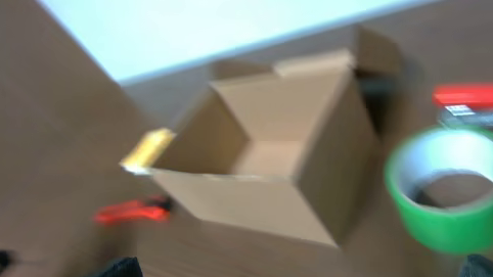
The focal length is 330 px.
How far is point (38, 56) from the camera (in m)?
0.845
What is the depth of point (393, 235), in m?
0.282
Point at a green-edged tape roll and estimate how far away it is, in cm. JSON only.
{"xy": [460, 229], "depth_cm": 22.5}
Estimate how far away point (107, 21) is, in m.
0.821
